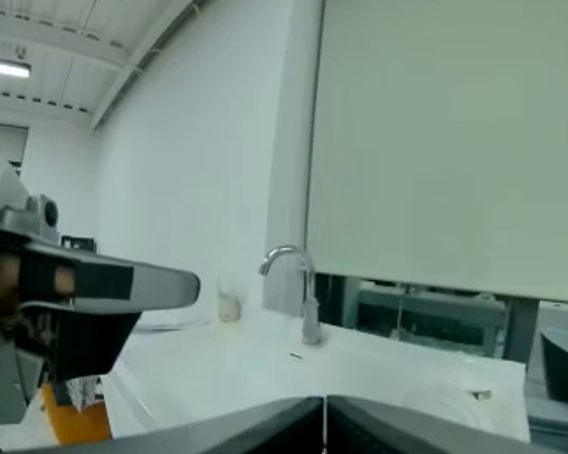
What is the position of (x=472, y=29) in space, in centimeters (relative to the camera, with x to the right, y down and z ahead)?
(56.7, -66.8, 63.3)

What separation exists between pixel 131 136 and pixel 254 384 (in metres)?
2.246

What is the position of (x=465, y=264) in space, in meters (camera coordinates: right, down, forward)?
(0.489, 0.094, 0.610)

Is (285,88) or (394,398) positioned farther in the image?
(285,88)

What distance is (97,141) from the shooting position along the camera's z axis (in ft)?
10.627

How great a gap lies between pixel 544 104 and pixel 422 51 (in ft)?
1.405

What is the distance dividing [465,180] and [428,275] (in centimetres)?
29.4

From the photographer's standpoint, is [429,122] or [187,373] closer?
[187,373]

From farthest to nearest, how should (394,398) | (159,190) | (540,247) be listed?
(159,190) → (540,247) → (394,398)

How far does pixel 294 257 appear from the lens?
0.989 meters

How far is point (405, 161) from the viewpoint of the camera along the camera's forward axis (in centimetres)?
76.4

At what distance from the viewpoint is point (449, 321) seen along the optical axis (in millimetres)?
1054

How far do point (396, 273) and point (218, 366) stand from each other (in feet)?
1.859

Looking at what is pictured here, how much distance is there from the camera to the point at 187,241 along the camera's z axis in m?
1.232

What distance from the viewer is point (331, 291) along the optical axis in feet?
3.745

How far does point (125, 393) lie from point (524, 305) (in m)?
0.933

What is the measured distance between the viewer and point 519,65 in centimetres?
53.4

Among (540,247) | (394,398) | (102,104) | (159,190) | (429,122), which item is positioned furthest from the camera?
(102,104)

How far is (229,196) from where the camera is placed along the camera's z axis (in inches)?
40.92

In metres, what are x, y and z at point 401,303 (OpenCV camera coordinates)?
(0.596, 0.386, 1.221)

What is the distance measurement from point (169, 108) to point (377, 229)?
1470 mm

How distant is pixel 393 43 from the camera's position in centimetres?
82.7

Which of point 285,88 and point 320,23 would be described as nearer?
point 285,88
